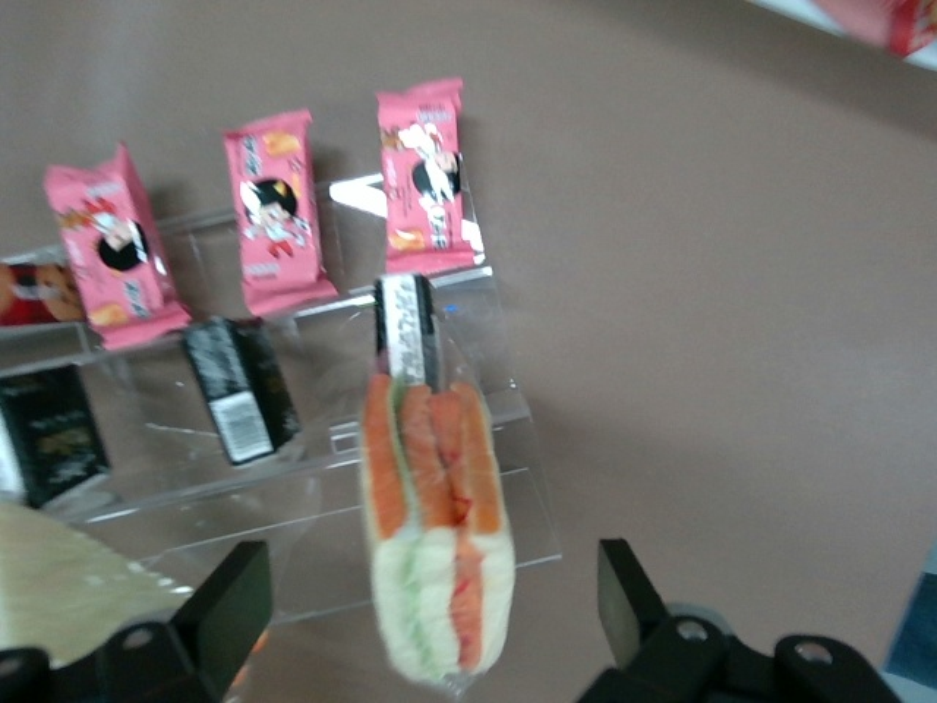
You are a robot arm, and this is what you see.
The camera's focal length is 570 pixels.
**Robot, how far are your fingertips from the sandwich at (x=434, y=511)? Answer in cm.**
2.7

